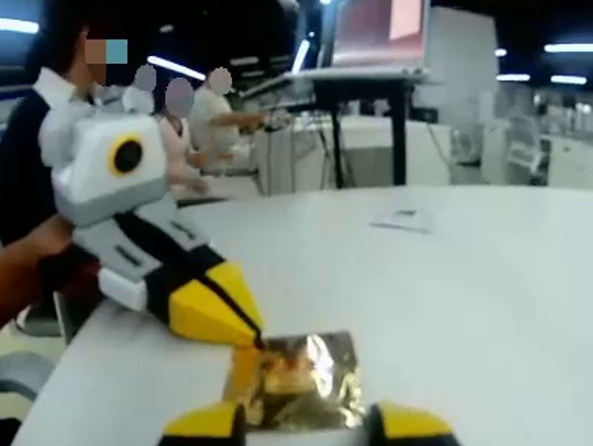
(1) I'd like to know which is nearer the camera: the spot at (523, 70) or the sachet seen at (305, 378).
a: the sachet seen at (305, 378) b: the spot at (523, 70)
Solution: a
(2) 70 mm — is the spot at (126, 417) closer than that to the camera?
a: Yes b: No
Solution: b
(3) What's the depth to the spot at (129, 213)?
a: 200 mm b: 68 mm c: 40 mm d: 117 mm
Solution: a
(4) Which one is less deep in the scene, the spot at (458, 155) or the spot at (398, 305)?
a: the spot at (458, 155) b: the spot at (398, 305)
Solution: b
(5) Compute the norm of the vector from the spot at (129, 213) to the sachet seen at (305, 378).
a: 72 mm b: 158 mm
Solution: b
